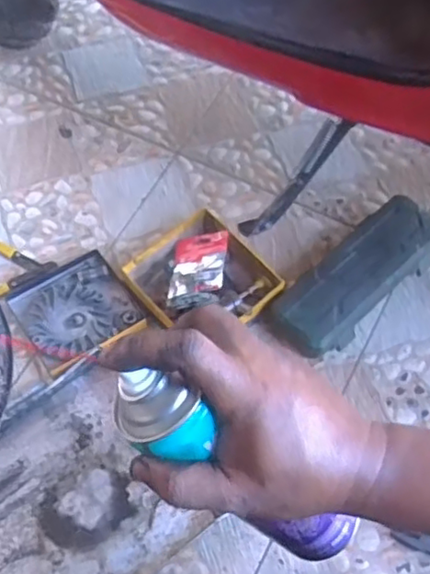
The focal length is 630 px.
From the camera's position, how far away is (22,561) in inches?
28.56

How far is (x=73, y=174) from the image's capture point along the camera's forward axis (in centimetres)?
104.4

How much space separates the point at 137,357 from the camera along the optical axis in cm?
29.4

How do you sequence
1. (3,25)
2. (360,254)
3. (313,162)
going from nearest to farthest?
(313,162)
(360,254)
(3,25)

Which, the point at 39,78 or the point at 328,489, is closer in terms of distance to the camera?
the point at 328,489

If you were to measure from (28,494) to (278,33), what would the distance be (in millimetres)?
636

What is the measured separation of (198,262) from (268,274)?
0.334ft

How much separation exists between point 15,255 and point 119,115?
318 mm

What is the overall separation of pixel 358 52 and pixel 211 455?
57.4 cm

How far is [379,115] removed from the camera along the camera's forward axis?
2.449ft

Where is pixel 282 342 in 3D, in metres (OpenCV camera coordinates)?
(0.095, 0.082, 0.885)

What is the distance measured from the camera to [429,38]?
71.8cm

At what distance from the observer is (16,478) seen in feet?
2.56

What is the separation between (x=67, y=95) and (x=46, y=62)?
0.09 m

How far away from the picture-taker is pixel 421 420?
2.755ft

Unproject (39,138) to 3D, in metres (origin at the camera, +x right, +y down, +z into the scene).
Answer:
(-0.290, -0.238, 1.089)

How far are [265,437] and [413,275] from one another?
27.79 inches

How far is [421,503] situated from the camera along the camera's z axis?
297mm

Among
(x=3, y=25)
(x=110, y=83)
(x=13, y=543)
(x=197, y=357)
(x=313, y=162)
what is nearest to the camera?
(x=197, y=357)

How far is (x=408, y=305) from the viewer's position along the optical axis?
0.93m

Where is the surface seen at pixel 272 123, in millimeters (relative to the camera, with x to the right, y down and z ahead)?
(97, -266, 1113)

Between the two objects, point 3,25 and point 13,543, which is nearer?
point 13,543

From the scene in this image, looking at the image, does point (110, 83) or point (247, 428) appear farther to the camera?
point (110, 83)
